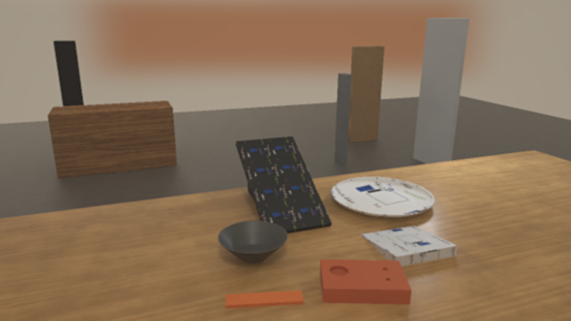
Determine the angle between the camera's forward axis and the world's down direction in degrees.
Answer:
72
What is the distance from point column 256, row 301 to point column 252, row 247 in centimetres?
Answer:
16
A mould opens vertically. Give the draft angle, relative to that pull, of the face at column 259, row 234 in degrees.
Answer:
43
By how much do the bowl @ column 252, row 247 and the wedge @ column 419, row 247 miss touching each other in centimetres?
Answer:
16
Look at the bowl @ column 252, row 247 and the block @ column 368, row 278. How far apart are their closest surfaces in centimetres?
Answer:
7
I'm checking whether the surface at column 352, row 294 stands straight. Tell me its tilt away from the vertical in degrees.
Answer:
0
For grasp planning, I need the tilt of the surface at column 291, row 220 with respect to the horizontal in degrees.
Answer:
30
